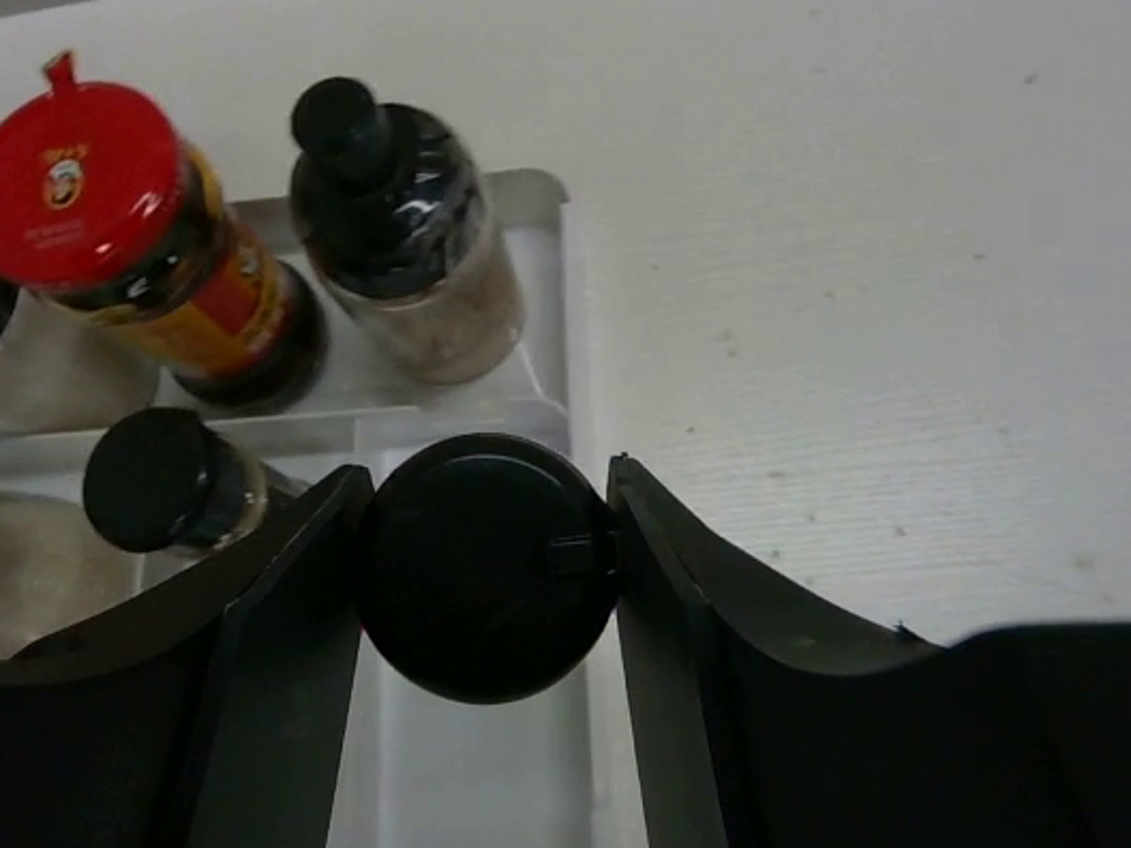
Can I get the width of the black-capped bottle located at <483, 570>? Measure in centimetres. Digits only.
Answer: 3.8
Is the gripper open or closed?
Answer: It is closed around a round black-topped container, with its fingers held apart by it.
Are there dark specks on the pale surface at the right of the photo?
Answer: Yes, a few small dark specks are scattered on it.
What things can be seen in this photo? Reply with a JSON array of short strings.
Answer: ["jar with a red lid", "clear bottle with a black top", "small container with a black cap", "round black-topped container between the gripper fingers", "pale divided tray", "white surface", "black gripper fingers"]
